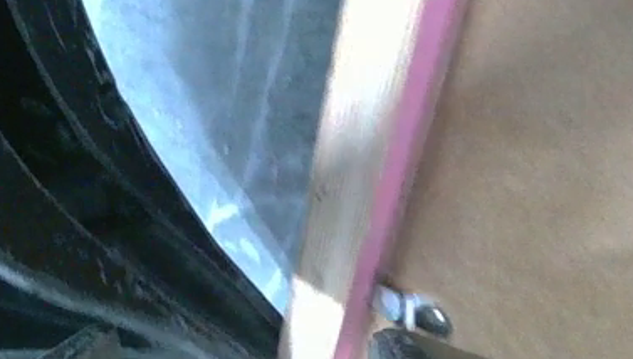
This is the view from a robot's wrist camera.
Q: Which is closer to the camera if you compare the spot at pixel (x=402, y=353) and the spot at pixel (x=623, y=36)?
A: the spot at pixel (x=623, y=36)
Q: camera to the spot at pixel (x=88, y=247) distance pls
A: 13.2 cm
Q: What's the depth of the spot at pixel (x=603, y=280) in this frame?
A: 11.1 cm
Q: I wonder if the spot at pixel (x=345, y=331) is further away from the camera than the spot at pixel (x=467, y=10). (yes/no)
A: yes
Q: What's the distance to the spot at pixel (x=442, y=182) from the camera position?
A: 12.6 cm
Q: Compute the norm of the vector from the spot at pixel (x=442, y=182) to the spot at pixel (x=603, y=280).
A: 3.0 cm
